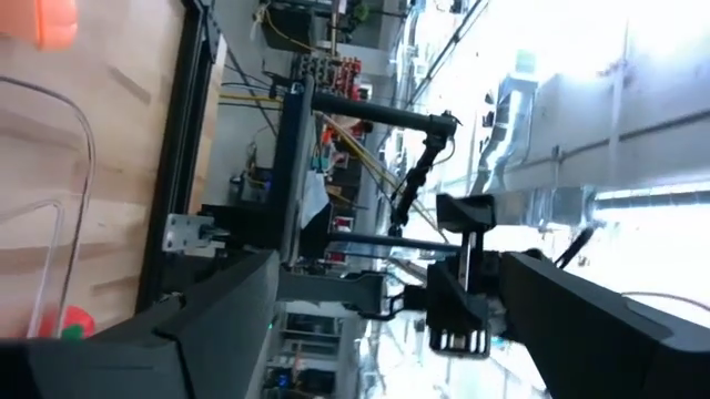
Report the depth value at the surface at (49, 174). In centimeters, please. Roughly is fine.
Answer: about 29 cm
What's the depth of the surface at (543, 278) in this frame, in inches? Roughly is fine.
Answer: about 3 in
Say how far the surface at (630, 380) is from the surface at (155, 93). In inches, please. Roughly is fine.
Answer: about 20 in
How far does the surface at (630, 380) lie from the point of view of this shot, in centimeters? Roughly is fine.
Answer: about 6 cm
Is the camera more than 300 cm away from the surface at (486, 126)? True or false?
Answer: true
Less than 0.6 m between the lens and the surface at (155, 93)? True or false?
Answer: true
